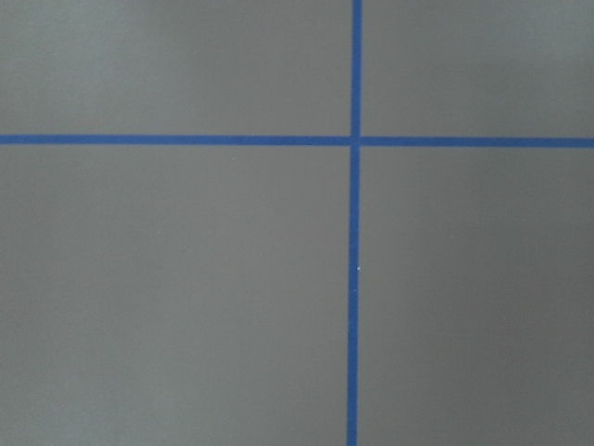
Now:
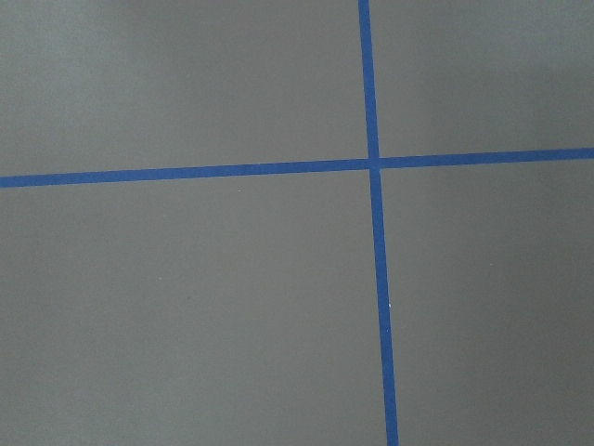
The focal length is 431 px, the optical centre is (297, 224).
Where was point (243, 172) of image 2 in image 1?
[238, 142]
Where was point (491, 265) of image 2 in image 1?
[454, 238]
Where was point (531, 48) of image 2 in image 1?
[506, 44]
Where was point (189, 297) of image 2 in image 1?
[184, 249]
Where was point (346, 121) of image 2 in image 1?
[333, 101]
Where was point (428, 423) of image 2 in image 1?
[386, 374]
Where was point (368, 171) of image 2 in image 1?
[349, 147]
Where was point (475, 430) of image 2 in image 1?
[428, 383]
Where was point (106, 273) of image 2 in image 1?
[113, 223]
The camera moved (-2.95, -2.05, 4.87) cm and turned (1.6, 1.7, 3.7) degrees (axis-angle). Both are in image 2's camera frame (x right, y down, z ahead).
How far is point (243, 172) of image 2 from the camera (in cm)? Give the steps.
In image 1: (238, 142)
Lens distortion: small
With the camera's turn undone = (238, 142) rotated by (-1.6, -1.7, -3.7) degrees = (220, 158)
Disparity in x = 220 - 243 = -23 px
Pixels from centre = 220 - 297 = -77 px
Depth = (focal length * move right - pixels from centre * move ahead) / disparity = (431 * (-2.95) - (-77) * 4.87) / (-23) = (-1271.45 - (-374.99)) / (-23) = -896.46 / (-23) = 39.0 cm
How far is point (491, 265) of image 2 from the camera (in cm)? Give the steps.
In image 1: (454, 238)
Lens distortion: small
With the camera's turn undone = (454, 238) rotated by (-1.6, -1.7, -3.7) degrees = (441, 240)
Disparity in x = 441 - 491 = -50 px
Pixels from centre = 441 - 297 = 144 px
Depth = (focal length * move right - pixels from centre * move ahead) / disparity = (431 * (-2.95) - 144 * 4.87) / (-50) = (-1271.45 - 701.28) / (-50) = -1972.73 / (-50) = 39.5 cm
